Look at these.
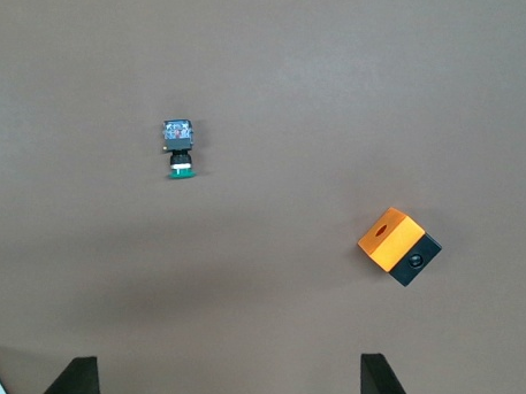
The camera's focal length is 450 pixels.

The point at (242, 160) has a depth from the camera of 62.8cm.
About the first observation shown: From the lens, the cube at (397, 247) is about 56.9cm away.
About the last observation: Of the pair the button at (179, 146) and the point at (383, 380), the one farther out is the button at (179, 146).
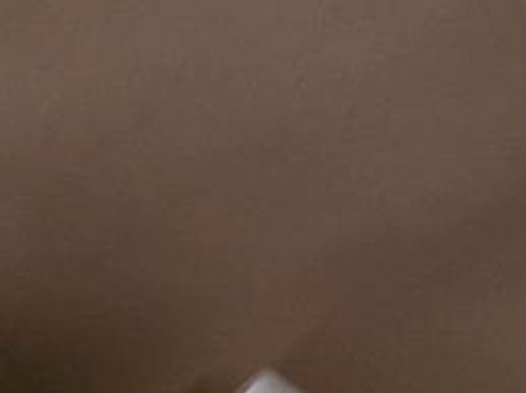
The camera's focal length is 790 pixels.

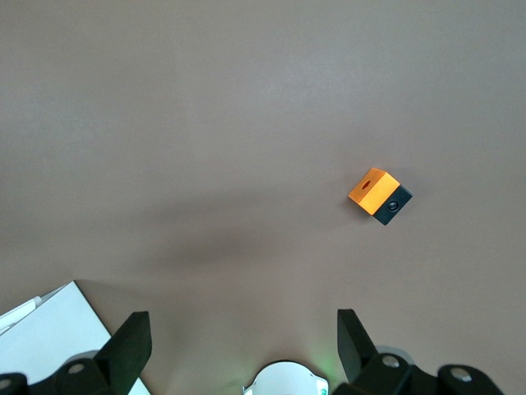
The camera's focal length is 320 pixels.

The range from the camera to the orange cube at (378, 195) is 54.0cm.
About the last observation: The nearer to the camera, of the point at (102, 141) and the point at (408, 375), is the point at (408, 375).
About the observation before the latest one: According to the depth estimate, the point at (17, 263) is 31.6cm from the camera.
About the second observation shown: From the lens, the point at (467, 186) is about 32.8cm away.
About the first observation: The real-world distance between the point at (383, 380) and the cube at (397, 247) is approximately 46.2cm.
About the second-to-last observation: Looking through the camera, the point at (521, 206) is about 33.0cm away.
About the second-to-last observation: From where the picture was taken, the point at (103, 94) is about 31.4cm away.
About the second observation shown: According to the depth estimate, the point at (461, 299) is 33.1cm from the camera.
